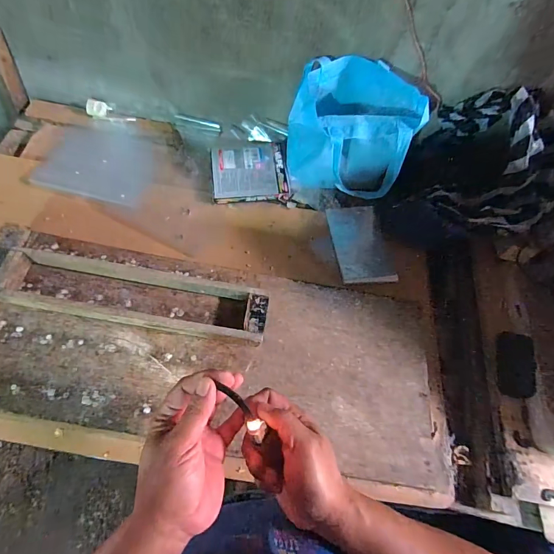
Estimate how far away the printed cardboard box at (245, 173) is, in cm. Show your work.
Edges: (211, 172), (286, 172)
Real size ≈ 16.6 cm
Size in the image = 286 - 211 = 75 px
Focal length ≈ 350 px
Depth = focal length × real size / size in the image = 350 × 16.6 / 75 = 77.5 cm
